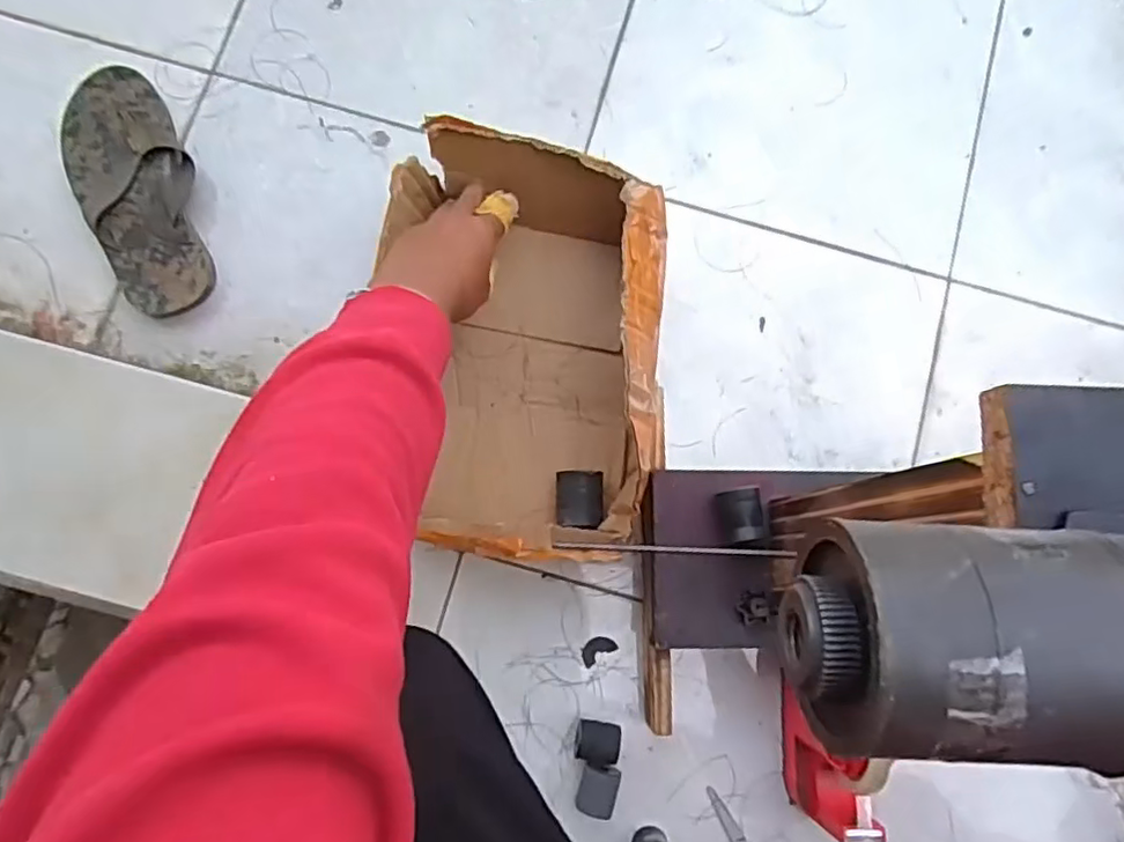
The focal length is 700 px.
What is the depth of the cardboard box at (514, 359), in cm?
62.3
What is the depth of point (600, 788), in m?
0.616
